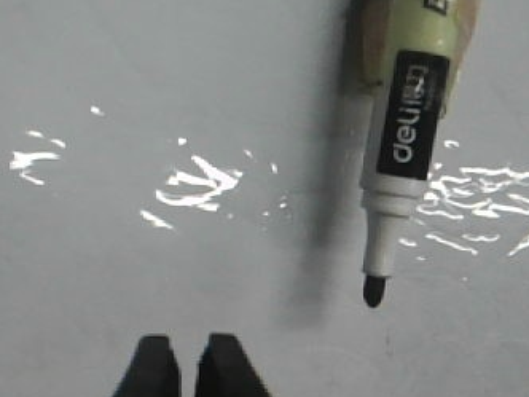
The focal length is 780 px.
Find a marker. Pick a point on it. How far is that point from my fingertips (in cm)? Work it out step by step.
Where the fingertips would meet: pixel (189, 392), depth ≈ 11.6 cm
Marker: pixel (423, 8), depth ≈ 17.9 cm
Ahead = object depth − fingertip depth = 17.9 − 11.6 = 6.3 cm
Right of the fingertips ≈ 5.3 cm
Down from the fingertips ≈ -6.9 cm
Total distance = √(ahead² + right² + down²) = √(6.3² + 5.3² + (-6.9)²) = 10.7 cm
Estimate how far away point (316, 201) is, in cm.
20.3
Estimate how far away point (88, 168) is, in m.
0.18
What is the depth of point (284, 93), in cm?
19.8
